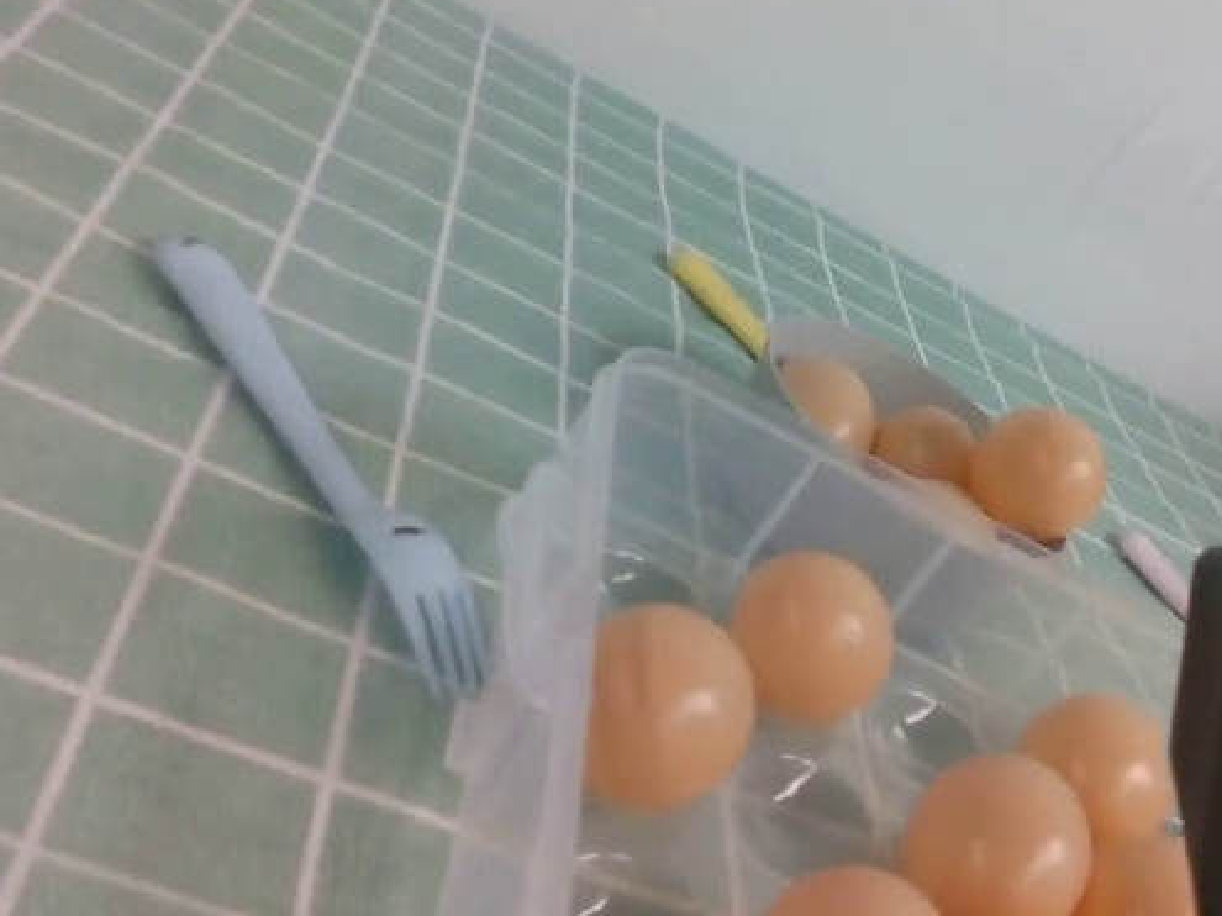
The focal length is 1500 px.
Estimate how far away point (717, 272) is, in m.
0.646
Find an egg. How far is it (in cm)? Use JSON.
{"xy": [670, 717], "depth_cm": 30.8}
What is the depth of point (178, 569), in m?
0.320
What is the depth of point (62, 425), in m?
0.337
